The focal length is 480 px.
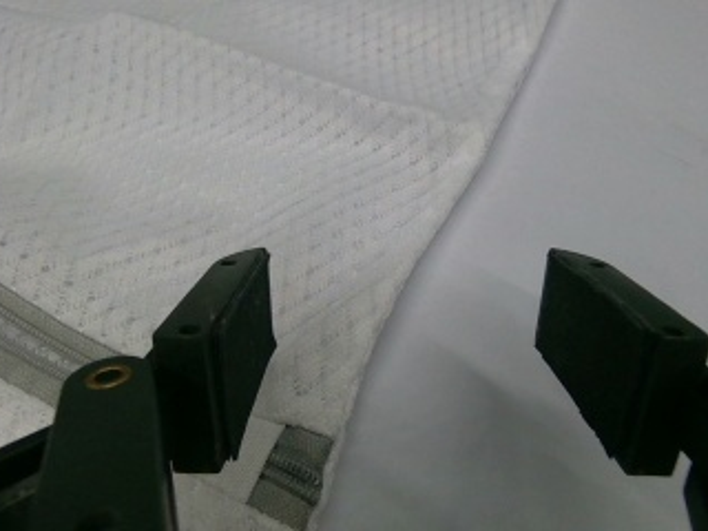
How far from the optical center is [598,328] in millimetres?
76

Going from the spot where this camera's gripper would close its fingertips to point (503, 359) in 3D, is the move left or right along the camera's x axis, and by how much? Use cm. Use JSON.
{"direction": "right", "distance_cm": 2.5}

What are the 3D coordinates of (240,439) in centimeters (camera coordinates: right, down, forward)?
(-1.8, 2.8, 7.6)

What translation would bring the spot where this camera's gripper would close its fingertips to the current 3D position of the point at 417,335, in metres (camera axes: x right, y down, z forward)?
(0.004, 0.011, 0.006)

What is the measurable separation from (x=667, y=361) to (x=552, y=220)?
0.09 m

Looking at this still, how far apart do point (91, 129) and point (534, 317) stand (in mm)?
150

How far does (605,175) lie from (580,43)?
0.08m

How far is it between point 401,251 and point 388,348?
1.15 inches

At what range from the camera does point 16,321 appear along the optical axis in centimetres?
11.8

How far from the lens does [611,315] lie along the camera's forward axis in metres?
0.07

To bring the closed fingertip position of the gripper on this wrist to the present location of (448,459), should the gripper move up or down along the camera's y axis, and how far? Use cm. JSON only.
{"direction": "down", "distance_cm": 3.5}

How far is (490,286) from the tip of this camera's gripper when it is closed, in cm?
2.9

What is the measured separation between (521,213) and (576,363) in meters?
0.07

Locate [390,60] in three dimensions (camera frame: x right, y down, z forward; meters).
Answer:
(0.015, -0.081, 0.189)

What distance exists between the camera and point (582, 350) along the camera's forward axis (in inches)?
3.13

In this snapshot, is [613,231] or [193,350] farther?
[613,231]

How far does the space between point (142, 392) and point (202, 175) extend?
100 millimetres

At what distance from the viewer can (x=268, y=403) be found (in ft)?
0.35

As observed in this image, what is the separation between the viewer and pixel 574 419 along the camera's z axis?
0.11 metres

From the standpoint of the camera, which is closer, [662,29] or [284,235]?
[284,235]

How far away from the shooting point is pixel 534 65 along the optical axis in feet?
0.63

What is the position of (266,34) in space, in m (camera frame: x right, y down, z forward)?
(-0.036, -0.095, 0.197)

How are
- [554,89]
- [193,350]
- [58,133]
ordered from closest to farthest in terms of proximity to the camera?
[193,350], [58,133], [554,89]

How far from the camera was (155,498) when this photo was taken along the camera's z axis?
0.05 metres

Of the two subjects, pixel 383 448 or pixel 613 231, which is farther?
pixel 613 231

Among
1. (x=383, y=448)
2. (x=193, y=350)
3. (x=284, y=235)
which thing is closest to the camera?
(x=193, y=350)

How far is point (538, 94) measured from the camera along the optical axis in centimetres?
17.9
